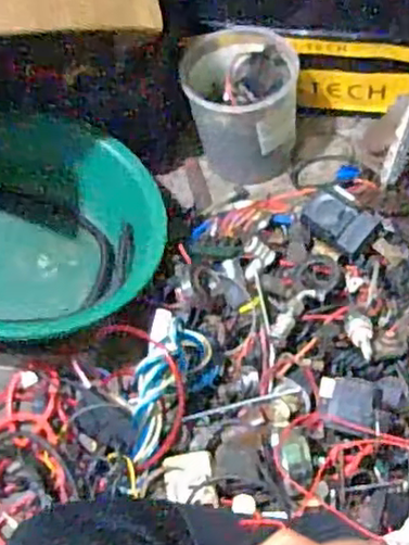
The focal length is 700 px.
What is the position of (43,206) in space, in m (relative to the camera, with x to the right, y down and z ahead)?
(-0.225, -0.092, 1.038)

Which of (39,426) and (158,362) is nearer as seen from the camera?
(158,362)

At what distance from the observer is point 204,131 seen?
1.070m

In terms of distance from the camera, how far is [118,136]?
1.070 metres

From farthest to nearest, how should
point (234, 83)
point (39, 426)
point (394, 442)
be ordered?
point (234, 83), point (39, 426), point (394, 442)

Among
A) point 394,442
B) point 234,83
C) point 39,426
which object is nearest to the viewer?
point 394,442

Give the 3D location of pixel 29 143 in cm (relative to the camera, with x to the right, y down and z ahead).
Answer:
(-23.8, -17.6, 101.7)

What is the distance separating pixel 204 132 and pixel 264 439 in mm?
484

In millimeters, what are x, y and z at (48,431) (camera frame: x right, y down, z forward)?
(-190, 197, 884)

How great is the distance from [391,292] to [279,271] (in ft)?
0.501

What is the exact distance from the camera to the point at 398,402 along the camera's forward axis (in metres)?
0.813

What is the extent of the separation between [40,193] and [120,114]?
0.545 feet

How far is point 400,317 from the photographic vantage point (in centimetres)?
87.9

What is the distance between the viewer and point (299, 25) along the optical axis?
3.482 ft

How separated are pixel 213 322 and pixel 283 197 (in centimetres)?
25.3

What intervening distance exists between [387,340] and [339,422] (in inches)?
4.74

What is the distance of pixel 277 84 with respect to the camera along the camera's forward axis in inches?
40.16

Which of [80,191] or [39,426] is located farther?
[80,191]

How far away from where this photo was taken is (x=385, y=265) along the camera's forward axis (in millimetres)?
943

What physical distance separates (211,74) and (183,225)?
0.220 metres

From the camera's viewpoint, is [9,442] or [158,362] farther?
[9,442]

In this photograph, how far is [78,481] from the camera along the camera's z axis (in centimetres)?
83.5

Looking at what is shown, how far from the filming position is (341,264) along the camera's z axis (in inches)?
37.06
